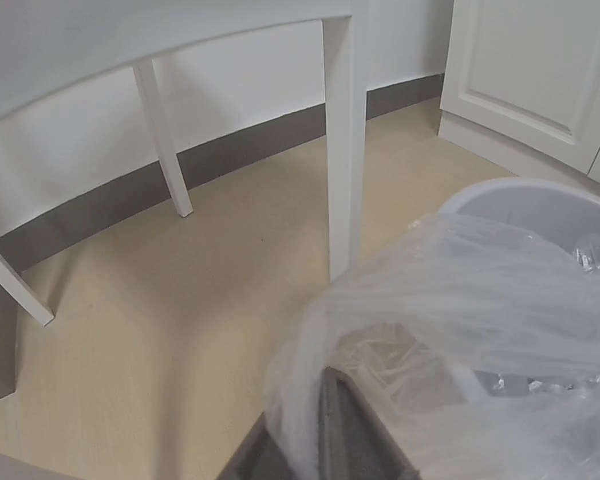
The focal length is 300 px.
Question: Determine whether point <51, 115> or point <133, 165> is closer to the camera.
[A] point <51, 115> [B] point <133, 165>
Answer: A

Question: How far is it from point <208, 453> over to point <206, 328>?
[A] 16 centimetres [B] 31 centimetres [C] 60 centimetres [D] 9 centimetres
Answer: A

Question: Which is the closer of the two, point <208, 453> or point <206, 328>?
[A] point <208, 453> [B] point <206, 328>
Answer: A

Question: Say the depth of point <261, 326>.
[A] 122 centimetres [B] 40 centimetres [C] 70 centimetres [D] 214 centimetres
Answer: B

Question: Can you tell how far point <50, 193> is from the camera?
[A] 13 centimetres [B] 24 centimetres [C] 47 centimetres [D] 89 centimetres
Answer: C

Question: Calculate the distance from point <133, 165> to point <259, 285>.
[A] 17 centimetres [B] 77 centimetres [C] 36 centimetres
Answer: C

